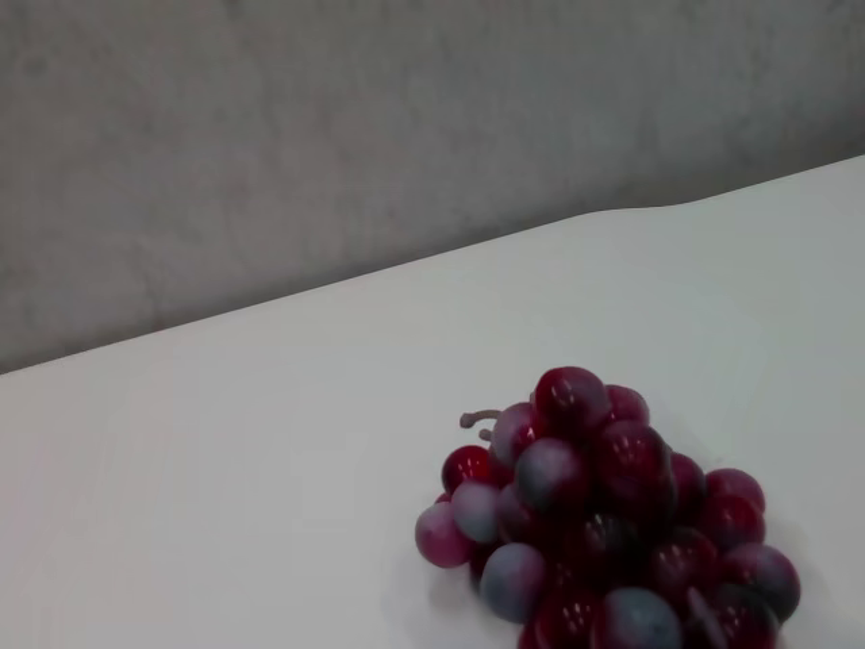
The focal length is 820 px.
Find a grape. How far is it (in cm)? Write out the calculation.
Location: (442, 544)
Opposite edges: (425, 511), (456, 565)
Apparent size = √((456 − 425)² + (565 − 511)²) = 62 px
Physical size ≈ 1.8 cm
Depth = focal length × physical size / apparent size = 820 × 1.8 / 62 = 23.8 cm
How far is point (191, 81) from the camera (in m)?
0.405
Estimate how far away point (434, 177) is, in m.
0.448
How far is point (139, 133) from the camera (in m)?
0.414
